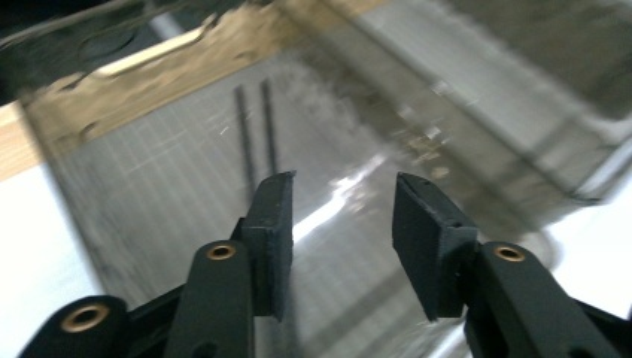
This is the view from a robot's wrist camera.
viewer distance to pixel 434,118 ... 19.0 centimetres.
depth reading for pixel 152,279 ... 19.5 centimetres.
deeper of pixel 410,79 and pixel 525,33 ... Pixel 525,33.
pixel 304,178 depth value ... 23.0 centimetres.
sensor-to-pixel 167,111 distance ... 25.4 centimetres.
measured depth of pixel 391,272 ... 20.2 centimetres.
